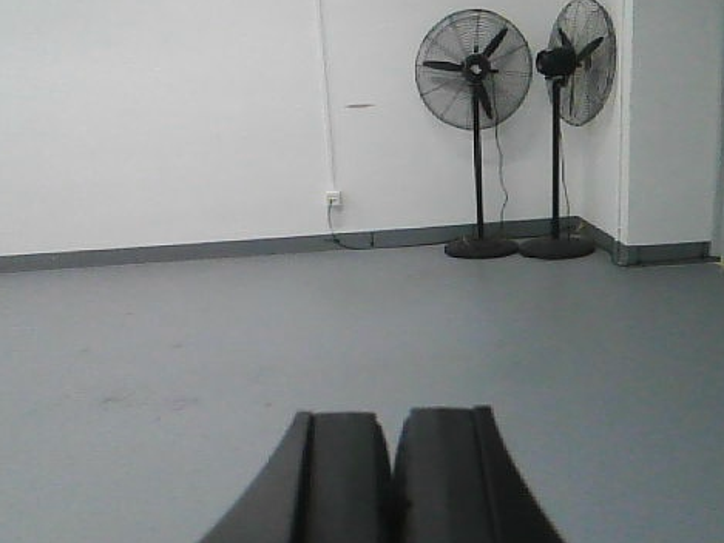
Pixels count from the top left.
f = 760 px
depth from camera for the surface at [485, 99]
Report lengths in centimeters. 396.7 centimeters.
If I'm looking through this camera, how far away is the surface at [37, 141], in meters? 4.264 meters.
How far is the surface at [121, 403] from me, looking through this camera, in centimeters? 248.6 centimeters.
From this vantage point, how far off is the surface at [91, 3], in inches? 160.1 inches.
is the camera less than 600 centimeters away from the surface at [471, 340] Yes.
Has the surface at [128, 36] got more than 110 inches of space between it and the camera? Yes.
